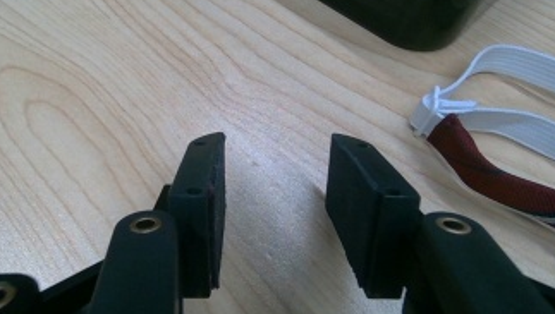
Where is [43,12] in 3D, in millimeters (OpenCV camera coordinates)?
(-96, -59, 144)

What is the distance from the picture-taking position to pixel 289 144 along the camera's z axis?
12.1 cm

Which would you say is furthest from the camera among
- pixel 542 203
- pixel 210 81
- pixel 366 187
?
pixel 210 81

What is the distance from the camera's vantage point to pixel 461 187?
11.8cm

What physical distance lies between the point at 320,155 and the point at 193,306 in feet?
0.191

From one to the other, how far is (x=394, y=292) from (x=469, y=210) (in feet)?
0.171

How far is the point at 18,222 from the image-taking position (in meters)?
0.102

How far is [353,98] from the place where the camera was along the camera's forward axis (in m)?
0.133

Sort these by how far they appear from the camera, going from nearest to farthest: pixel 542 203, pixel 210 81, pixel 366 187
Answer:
pixel 366 187 → pixel 542 203 → pixel 210 81

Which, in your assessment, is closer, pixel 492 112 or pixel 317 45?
pixel 492 112

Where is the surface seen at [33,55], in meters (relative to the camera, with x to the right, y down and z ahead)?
(-0.092, -0.038, 0.132)

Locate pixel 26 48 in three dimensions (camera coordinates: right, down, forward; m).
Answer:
(-0.096, -0.041, 0.134)

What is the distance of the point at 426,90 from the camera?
13.7 cm

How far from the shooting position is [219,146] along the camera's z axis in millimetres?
88

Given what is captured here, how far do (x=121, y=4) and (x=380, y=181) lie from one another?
0.434 ft

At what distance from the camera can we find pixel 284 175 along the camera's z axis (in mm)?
116

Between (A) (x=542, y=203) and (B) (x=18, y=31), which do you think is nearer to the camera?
(A) (x=542, y=203)

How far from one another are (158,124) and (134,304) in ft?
0.266

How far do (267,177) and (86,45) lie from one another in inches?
3.47

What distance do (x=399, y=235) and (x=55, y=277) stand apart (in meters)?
0.087

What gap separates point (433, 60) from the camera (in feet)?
0.475

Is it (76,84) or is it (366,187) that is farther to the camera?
(76,84)

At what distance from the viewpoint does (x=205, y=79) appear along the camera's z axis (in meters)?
0.132
